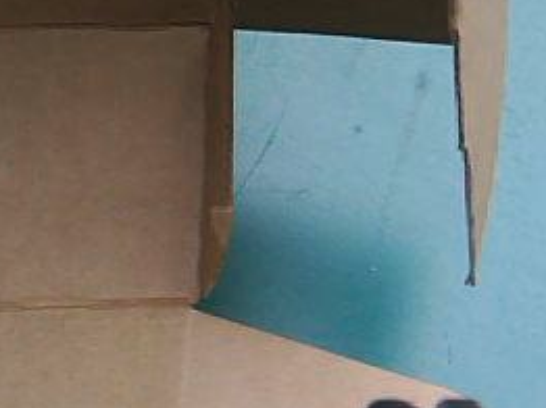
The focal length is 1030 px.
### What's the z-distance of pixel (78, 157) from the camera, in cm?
40 centimetres

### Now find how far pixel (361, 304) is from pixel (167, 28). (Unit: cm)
13 centimetres

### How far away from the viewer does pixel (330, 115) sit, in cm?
43 centimetres

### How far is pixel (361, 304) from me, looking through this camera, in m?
0.39 metres

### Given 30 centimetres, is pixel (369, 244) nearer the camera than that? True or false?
False

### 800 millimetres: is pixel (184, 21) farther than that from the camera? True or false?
False

